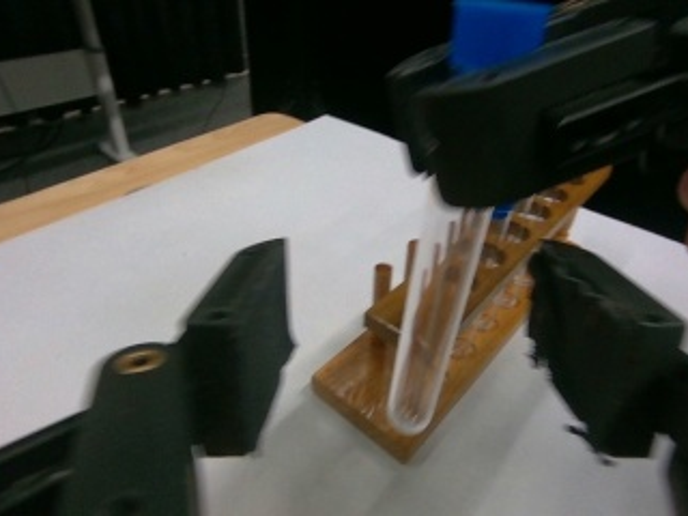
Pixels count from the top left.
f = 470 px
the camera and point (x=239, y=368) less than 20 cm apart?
yes
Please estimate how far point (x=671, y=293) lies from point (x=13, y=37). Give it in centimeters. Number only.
210.5
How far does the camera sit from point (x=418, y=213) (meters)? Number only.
0.428
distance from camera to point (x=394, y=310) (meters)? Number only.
0.204
